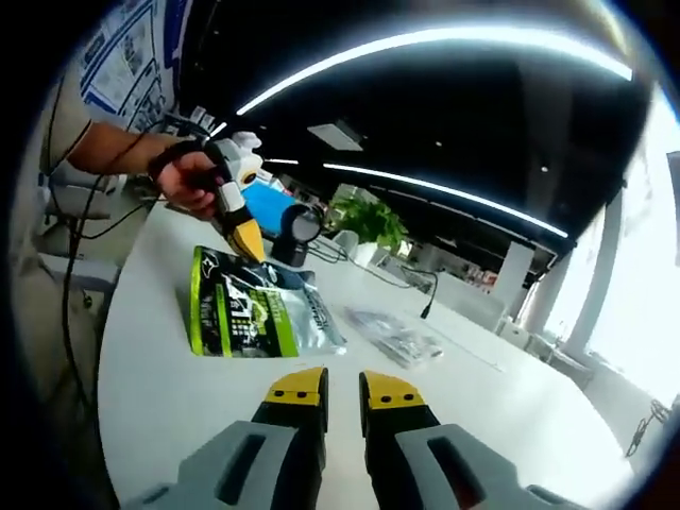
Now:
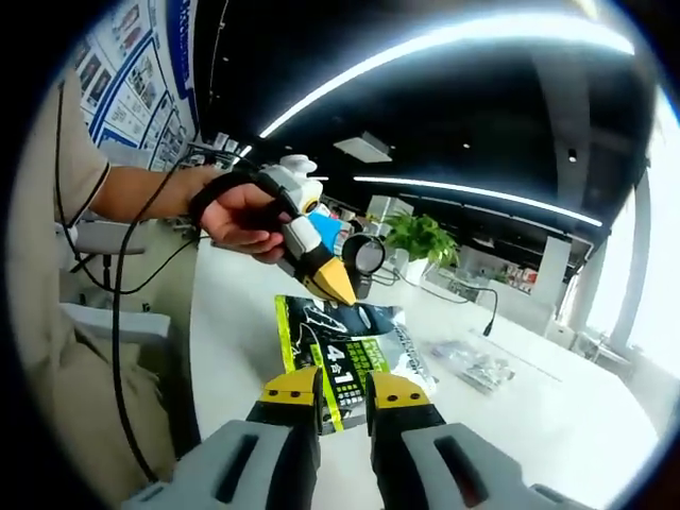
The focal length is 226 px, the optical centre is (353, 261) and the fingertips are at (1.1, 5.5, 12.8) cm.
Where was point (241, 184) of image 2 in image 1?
[194, 151]
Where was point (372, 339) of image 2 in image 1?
[276, 291]
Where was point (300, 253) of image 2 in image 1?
[224, 212]
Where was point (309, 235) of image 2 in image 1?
[234, 197]
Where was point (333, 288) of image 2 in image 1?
[245, 244]
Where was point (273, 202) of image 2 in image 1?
[214, 168]
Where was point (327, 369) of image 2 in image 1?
[226, 303]
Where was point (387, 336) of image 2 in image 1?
[293, 292]
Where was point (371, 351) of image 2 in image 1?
[273, 299]
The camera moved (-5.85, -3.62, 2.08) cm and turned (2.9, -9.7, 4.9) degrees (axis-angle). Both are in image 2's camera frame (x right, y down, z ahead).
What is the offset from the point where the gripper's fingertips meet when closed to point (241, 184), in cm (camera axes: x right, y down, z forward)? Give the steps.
Match in image 1: (194, 151)
Lens distortion: too large to triangulate
Depth by eye ≈ 21.2 cm
Right of the camera ≈ -12.1 cm
Down from the camera ≈ -8.4 cm
From the fingertips = (right, down, depth) − fingertips = (-12.1, -8.4, 21.2) − (1.1, 5.5, 12.8) = (-13.2, -13.9, 8.4) cm
Between the fingers? no
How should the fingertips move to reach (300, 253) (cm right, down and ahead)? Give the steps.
Match in image 1: (224, 212)
Lens distortion: too large to triangulate
Depth by eye ≈ 20.9 cm
Right of the camera = (x − centre x) × depth ÷ focal length = (300 − 353) × 20.9 ÷ 226 = -4.9 cm
Down from the camera = (y − centre y) × depth ÷ focal length = (253 − 261) × 20.9 ÷ 226 = -0.7 cm
From the fingertips = (right, down, depth) − fingertips = (-4.9, -0.7, 20.9) − (1.1, 5.5, 12.8) = (-6.0, -6.2, 8.1) cm
Between the fingers? no
